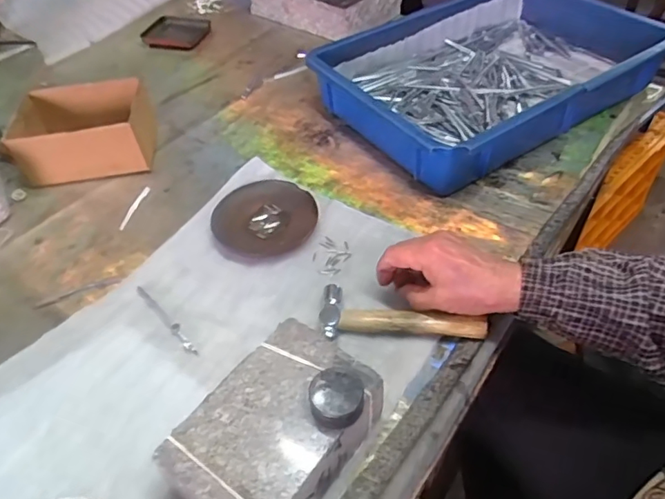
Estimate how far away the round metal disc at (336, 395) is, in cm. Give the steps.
Edge pixels: (335, 367), (335, 430)
Physical size parallel to the image plane ≈ 4.5 cm
Apparent size = 430 - 367 = 63 px
Focal length ≈ 530 px
Distance from the camera = focal length × physical size / apparent size = 530 × 4.5 / 63 = 37.9 cm
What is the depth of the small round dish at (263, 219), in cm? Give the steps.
Edge pixels: (210, 219), (318, 219)
Physical size parallel to the image plane ≈ 12.1 cm
Apparent size = 318 - 210 = 108 px
Distance from the camera = focal length × physical size / apparent size = 530 × 12.1 / 108 = 59.4 cm
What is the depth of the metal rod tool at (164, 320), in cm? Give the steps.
Edge pixels: (139, 286), (196, 355)
Physical size parallel to the image plane ≈ 8.6 cm
Apparent size = √((196 - 139)² + (355 - 286)²) = 89 px
Distance from the camera = focal length × physical size / apparent size = 530 × 8.6 / 89 = 51.2 cm
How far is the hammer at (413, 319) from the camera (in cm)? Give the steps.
Edge pixels: (318, 316), (487, 319)
Physical size parallel to the image plane ≈ 15.9 cm
Apparent size = √((487 - 318)² + (319 - 316)²) = 169 px
Distance from the camera = focal length × physical size / apparent size = 530 × 15.9 / 169 = 49.9 cm
